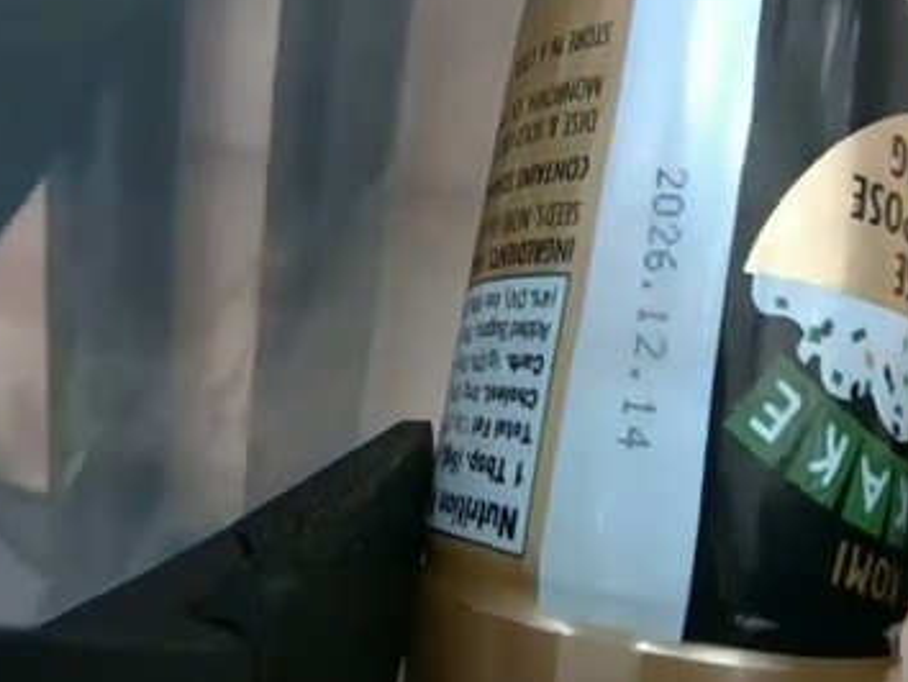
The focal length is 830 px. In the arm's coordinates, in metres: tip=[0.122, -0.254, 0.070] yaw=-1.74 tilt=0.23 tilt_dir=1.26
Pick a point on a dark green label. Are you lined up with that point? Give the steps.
Dark green label: at (832, 457)
Going straight down, the gripper lands at: (658, 450)
Error right in the image ≈ 0.020 m
Error up in the image ≈ 0.015 m
Image right, in the arm's axes = (cos(yaw), sin(yaw)) = (cos(-1.74), sin(-1.74)) = (-0.168, -0.986)
Image up, in the arm's axes = (-sin(yaw), cos(yaw)) = (0.986, -0.168)
Move = error right × image right + error up × image up = 0.020 × (-0.168, -0.986) + 0.015 × (0.986, -0.168) = (0.011, -0.022) m
Goal = tip + move = (0.122, -0.254) + (0.011, -0.022) = (0.133, -0.276) m
Distance to move = √(0.011² + (-0.022)²) = 0.025 m
Lined up (within 0.02 m)? 0.025 ≥ 0.02, so no
